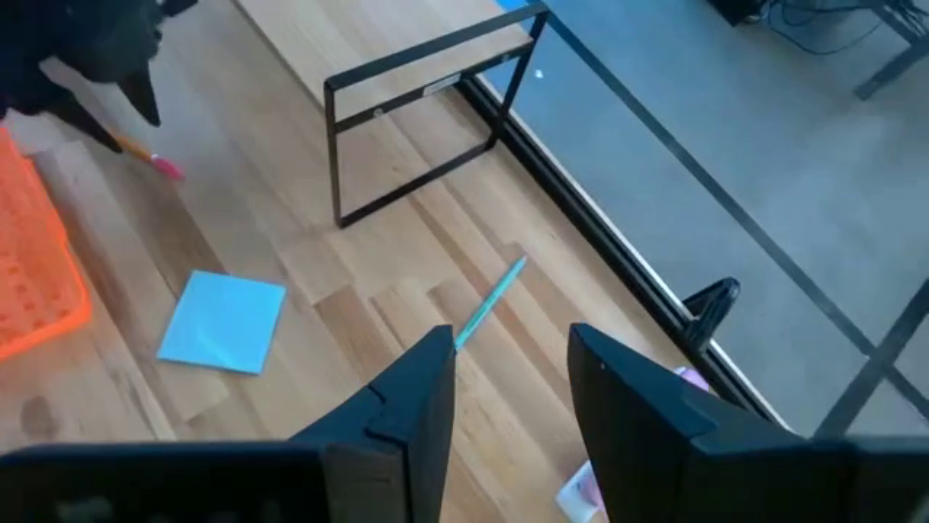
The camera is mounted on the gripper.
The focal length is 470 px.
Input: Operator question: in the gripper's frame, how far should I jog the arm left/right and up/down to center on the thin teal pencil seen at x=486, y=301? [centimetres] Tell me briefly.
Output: Go 0.3 centimetres to the right and 14.0 centimetres down.
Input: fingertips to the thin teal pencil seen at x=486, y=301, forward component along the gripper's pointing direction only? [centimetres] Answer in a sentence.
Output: Moving straight along its axis, the tool tip reaches the level of the thin teal pencil seen at x=486, y=301 after 31.9 centimetres.
